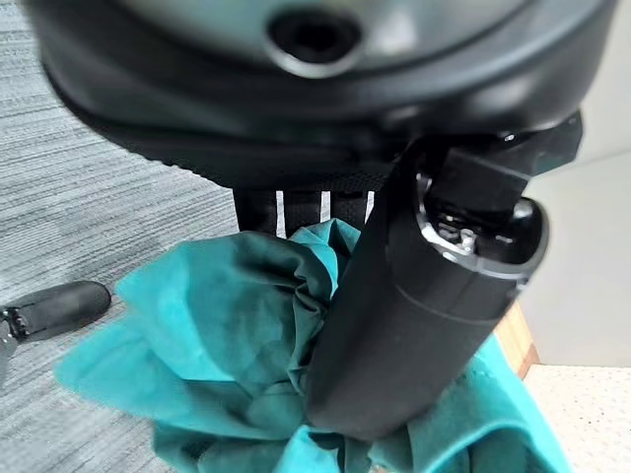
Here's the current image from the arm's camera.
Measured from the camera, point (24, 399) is 43 centimeters away.
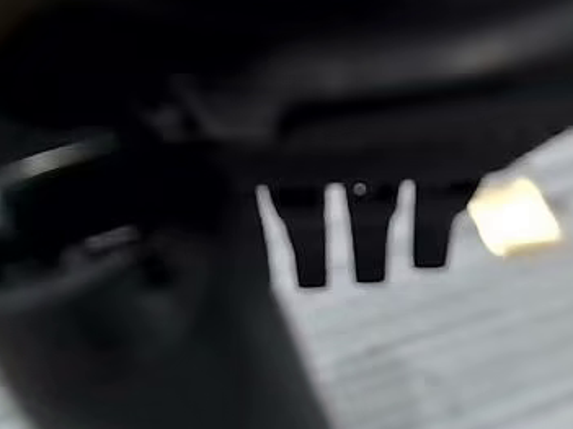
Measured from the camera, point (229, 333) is 6 centimeters away.
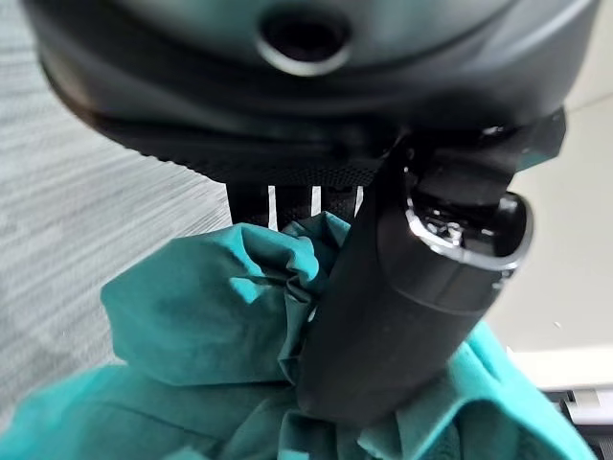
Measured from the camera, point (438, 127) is 6 centimeters away.
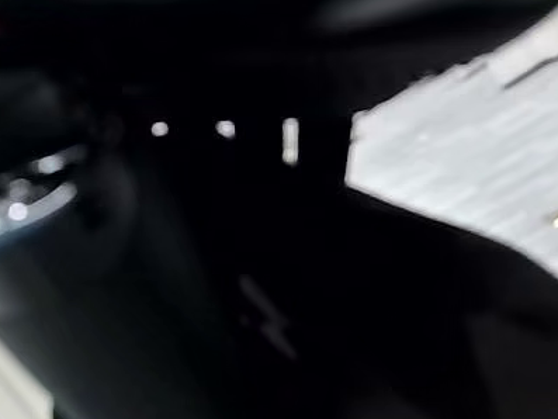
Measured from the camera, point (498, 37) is 7 centimeters away.
